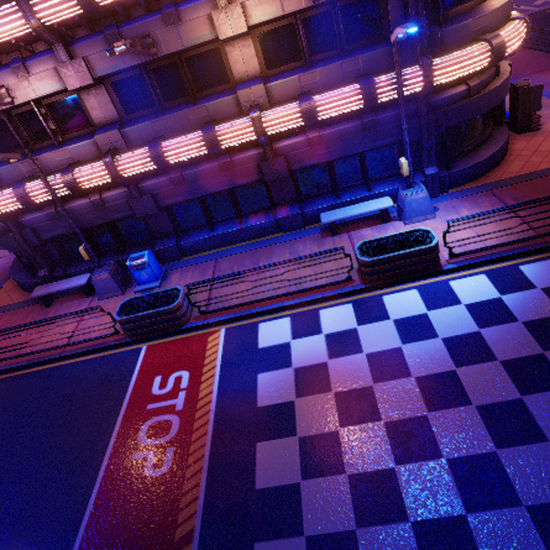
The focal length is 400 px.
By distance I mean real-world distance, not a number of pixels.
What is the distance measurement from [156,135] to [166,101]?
1.20m

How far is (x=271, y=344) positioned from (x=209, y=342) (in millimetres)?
1970

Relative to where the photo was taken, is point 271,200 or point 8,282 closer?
point 271,200

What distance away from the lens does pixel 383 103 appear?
1235cm

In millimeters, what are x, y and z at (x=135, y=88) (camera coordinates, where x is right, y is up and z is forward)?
(-4642, 6213, 12510)

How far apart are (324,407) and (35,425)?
26.5ft

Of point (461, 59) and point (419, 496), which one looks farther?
point (461, 59)

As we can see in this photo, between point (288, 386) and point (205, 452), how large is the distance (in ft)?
7.74

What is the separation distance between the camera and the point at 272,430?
9.11 meters

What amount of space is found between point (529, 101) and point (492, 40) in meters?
5.40

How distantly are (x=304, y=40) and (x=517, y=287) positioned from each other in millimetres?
9254

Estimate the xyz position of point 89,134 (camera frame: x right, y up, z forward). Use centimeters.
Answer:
(-638, 487, 1308)

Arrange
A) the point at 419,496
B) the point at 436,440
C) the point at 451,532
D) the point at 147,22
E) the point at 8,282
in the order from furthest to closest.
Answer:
1. the point at 8,282
2. the point at 147,22
3. the point at 436,440
4. the point at 419,496
5. the point at 451,532

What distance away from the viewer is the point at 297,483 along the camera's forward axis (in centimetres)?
810

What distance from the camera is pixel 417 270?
11.3 metres

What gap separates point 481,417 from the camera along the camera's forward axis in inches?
318

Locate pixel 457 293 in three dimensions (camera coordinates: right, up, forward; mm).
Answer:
(4825, -440, 10626)

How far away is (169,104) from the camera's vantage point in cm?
1268

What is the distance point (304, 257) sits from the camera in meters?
11.3

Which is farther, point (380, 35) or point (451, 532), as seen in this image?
point (380, 35)

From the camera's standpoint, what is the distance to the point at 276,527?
763 centimetres

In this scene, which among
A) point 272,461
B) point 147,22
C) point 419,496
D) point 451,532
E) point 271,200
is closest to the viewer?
point 451,532

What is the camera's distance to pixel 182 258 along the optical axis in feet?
51.5
